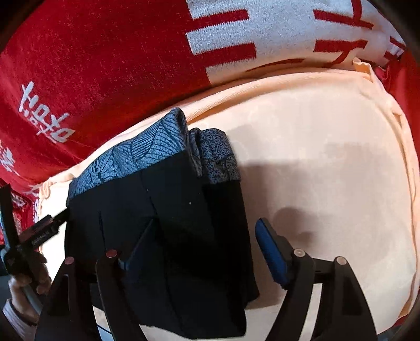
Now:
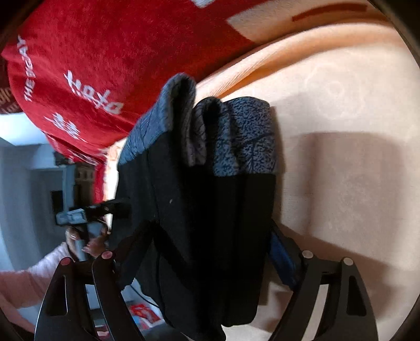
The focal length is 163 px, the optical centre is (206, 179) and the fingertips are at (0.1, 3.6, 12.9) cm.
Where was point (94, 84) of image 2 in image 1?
[52, 104]
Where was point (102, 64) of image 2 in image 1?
[74, 81]
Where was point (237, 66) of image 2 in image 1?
[198, 103]
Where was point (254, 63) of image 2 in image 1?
[214, 102]
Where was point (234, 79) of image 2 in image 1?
[194, 114]
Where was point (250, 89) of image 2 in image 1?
[203, 123]
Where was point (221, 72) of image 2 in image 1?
[184, 108]
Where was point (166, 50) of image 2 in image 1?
[145, 82]
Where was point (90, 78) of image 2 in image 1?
[51, 95]
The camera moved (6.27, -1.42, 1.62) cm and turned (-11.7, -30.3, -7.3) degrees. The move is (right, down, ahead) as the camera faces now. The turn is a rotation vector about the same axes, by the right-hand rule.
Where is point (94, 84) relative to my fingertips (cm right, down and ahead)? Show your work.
Same point in image 1: (52, 104)
Lens distortion: too large to triangulate
Depth ≈ 17.3 cm
Right of the camera ≈ -17.3 cm
Down from the camera ≈ -14.6 cm
Offset = (right, down, depth) - fingertips = (-17.3, -14.6, 17.3) - (0.1, 3.6, 12.9) = (-17.4, -18.2, 4.4) cm
If I closed now, would that point be between the fingertips? no
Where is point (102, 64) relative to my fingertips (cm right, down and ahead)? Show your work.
Same point in image 1: (74, 81)
Lens distortion: large, but it mostly cancels out here
Without the rotation = (74, 81) rotated by (11.7, 30.3, 7.3) degrees = (185, 48)
Shift in x = 185 - 102 = 83 px
Pixels from centre = 185 - 206 = -21 px
Depth = (focal length · move right - pixels from centre · move ahead) / shift = (163 · 6.27 - (-21) · 1.62) / 83 = (1022.01 - (-34.02)) / 83 = 1056.03 / 83 = 12.7 cm
Right of the camera ≈ -12.4 cm
Down from the camera ≈ -13.8 cm
Offset = (right, down, depth) - fingertips = (-12.4, -13.8, 12.7) - (0.1, 3.6, 12.9) = (-12.5, -17.4, -0.2) cm
If I closed now, would that point be between the fingertips? no
